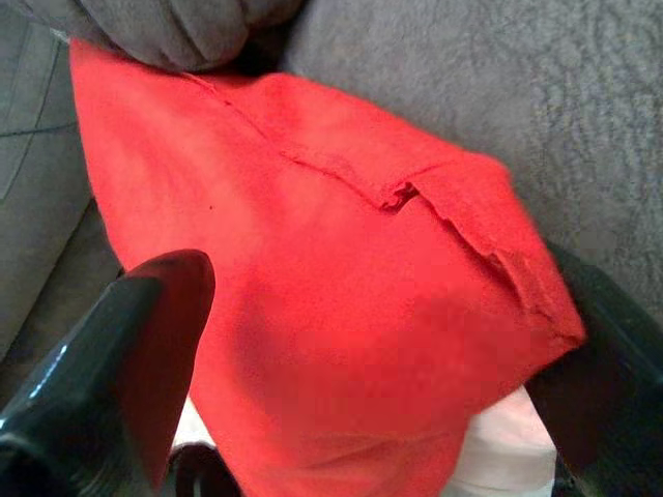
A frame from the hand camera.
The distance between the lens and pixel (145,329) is 67 mm.
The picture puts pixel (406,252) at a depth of 84 mm.
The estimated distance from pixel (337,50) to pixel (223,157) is 56 mm.
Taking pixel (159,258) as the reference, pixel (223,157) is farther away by 52 mm.
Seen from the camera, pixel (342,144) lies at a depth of 115 mm.
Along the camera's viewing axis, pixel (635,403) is 61 mm out.
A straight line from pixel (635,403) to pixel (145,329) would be 75 mm long.
